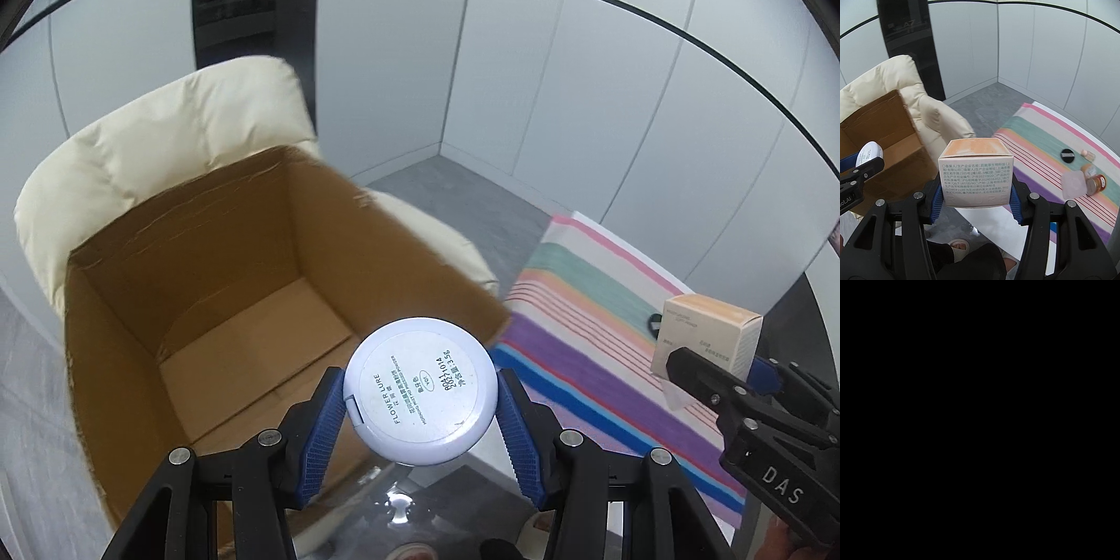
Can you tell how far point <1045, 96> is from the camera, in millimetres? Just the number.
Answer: 1180
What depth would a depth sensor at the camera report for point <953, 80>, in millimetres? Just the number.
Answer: 1164
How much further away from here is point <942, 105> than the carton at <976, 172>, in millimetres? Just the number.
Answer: 353
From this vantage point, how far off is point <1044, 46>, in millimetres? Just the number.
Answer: 848
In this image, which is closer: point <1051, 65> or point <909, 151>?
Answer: point <909, 151>
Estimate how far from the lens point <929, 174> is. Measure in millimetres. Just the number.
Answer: 270
